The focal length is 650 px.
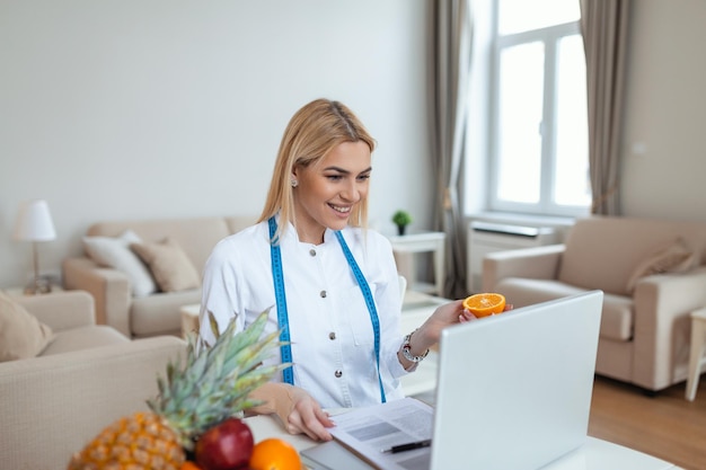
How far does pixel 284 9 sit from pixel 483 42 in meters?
1.76

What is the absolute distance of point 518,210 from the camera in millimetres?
5516

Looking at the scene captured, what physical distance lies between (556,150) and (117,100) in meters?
3.29

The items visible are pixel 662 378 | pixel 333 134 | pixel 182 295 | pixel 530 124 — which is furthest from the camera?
pixel 530 124

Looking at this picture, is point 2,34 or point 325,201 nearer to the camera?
point 325,201

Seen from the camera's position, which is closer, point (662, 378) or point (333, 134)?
point (333, 134)

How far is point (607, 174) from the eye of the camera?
174 inches

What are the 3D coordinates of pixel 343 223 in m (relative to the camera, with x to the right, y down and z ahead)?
(-0.02, -0.03, 1.48)

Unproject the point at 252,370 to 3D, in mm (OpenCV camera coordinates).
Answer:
(-140, 188, 899)

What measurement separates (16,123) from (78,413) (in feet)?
8.82

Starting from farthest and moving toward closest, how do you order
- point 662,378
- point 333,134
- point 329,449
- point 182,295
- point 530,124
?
point 530,124
point 182,295
point 662,378
point 333,134
point 329,449

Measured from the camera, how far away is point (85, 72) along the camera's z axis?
14.0ft

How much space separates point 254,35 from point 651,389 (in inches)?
141

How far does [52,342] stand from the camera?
295cm

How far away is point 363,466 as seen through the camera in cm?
97

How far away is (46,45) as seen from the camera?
4109 millimetres

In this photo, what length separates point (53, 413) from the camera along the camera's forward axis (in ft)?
6.42

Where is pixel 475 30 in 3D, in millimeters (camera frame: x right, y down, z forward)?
(1025, -1710, 5418)

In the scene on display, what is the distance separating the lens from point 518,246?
16.4 feet

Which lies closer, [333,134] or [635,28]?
[333,134]

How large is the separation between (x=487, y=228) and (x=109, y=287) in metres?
2.95

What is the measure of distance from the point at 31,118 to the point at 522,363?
13.3ft

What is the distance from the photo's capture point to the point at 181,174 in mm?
4652
